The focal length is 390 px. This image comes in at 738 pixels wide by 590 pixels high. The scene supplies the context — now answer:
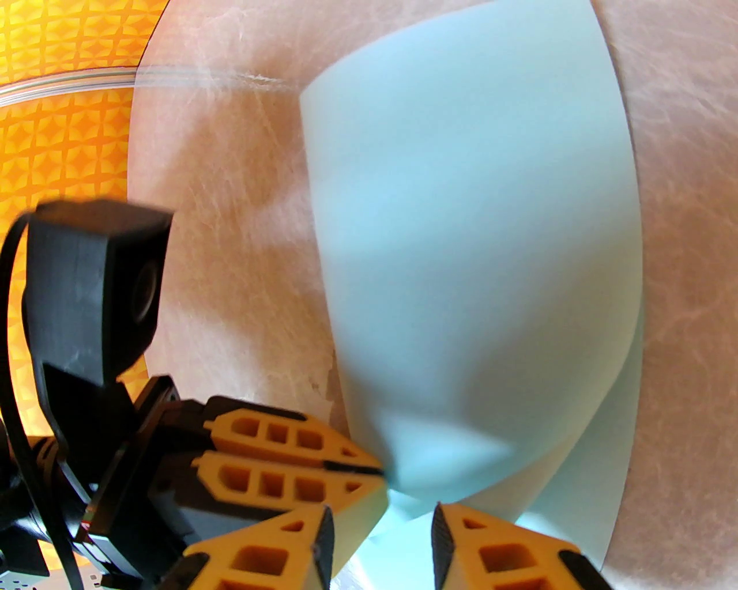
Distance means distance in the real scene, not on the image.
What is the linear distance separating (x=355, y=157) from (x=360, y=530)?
0.398ft

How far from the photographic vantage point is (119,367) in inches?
3.36

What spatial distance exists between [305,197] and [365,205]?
0.111 ft

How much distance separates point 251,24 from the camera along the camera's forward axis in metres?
0.15

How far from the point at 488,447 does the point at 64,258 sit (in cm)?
11.9

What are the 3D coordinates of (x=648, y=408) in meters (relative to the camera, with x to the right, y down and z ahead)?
(0.059, 0.020, 0.064)

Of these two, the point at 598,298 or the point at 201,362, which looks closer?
the point at 598,298

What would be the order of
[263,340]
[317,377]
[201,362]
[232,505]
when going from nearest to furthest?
[232,505]
[317,377]
[263,340]
[201,362]

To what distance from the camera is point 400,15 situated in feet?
0.29

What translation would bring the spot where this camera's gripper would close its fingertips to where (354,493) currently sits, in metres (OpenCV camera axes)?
(-0.008, 0.007, 0.022)

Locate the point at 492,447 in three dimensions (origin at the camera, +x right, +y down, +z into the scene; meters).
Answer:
(0.032, 0.035, 0.096)

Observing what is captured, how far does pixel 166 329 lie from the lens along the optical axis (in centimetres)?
36.3

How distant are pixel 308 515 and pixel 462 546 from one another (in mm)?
35

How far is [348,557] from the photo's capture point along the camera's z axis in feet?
0.36

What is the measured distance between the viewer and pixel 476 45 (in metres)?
0.08

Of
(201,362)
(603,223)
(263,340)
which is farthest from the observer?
(201,362)

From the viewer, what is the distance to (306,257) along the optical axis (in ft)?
0.47

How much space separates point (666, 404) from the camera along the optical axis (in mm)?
61

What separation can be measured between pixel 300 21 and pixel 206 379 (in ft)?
0.84

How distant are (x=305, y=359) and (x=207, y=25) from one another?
256mm

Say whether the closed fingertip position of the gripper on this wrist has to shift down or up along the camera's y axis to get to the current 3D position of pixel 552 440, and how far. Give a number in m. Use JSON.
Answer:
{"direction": "up", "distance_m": 0.019}

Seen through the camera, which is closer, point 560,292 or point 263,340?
point 560,292

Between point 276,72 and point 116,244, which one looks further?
point 276,72

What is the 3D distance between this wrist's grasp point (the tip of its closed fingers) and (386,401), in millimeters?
41

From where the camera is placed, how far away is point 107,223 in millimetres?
74

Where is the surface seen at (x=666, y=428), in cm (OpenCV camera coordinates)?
(6.3, 2.4, 6.1)

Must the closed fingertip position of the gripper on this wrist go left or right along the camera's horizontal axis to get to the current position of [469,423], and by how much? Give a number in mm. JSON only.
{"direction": "right", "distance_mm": 24}
